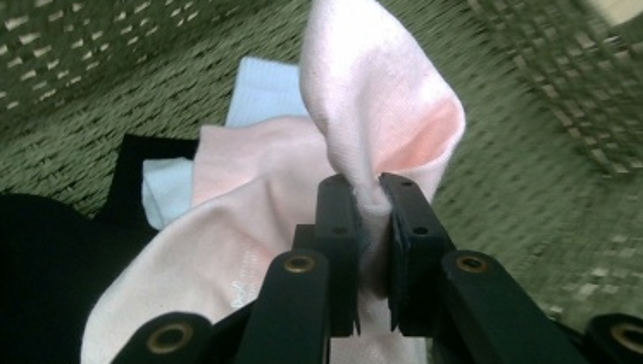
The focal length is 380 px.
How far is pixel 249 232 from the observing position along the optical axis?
0.17m

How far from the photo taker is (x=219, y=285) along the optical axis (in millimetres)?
163

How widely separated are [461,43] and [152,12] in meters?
0.20

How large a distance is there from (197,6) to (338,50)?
0.556 feet

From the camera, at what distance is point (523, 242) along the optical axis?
24.3 centimetres

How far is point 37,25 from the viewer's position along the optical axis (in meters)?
0.17

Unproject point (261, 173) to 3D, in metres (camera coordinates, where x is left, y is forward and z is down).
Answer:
(0.028, 0.177, -0.004)

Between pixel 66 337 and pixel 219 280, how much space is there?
0.09m

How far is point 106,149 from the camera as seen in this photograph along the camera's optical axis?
0.687 feet

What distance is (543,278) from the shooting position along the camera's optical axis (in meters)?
0.22

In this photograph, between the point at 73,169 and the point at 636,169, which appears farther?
the point at 636,169

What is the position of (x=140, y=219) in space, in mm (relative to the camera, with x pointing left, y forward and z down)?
(92, 193, 19)

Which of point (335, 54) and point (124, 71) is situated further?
point (124, 71)

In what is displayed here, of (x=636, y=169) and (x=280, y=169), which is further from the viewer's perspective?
(x=636, y=169)

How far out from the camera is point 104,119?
0.21 meters

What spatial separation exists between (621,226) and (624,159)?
0.233 feet

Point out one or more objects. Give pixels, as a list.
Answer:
- pink sock (378, 104)

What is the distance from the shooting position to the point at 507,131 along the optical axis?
260mm
